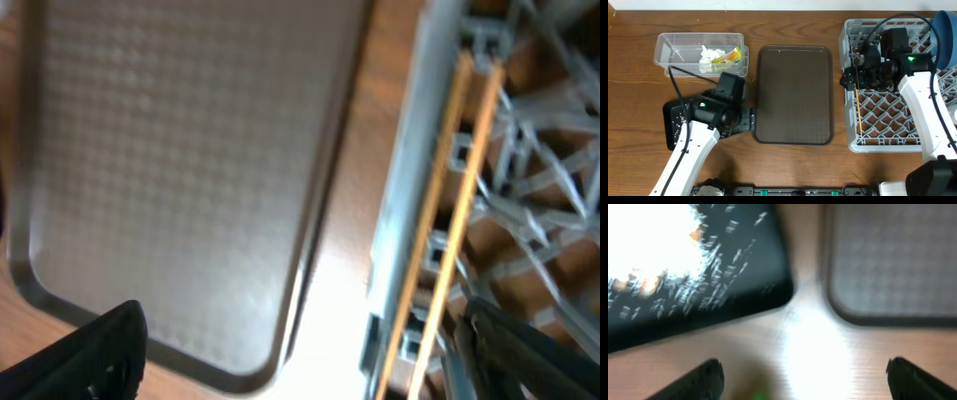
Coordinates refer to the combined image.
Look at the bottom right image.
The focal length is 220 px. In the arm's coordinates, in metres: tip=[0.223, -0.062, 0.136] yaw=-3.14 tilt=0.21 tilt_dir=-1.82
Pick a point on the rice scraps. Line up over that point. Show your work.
Rice scraps: pixel (630, 228)
Going straight down, the gripper lands at: (796, 290)
Offset right in the image ≈ -0.158 m
Offset up in the image ≈ 0.060 m
Image right, in the arm's axes = (cos(yaw), sin(yaw)) = (cos(-3.14), sin(-3.14)) = (-1.000, -0.002)
Image up, in the arm's axes = (-sin(yaw), cos(yaw)) = (0.002, -1.000)
Move = offset right × image right + offset up × image up = -0.158 × (-1.000, -0.002) + 0.060 × (0.002, -1.000) = (0.158, -0.060) m
Target = tip + move = (0.223, -0.062) + (0.158, -0.060) = (0.381, -0.122) m
Length of the move = √(0.158² + (-0.060)²) = 0.169 m
Lined up before the move (within 0.02 m)? 0.169 ≥ 0.02, so no
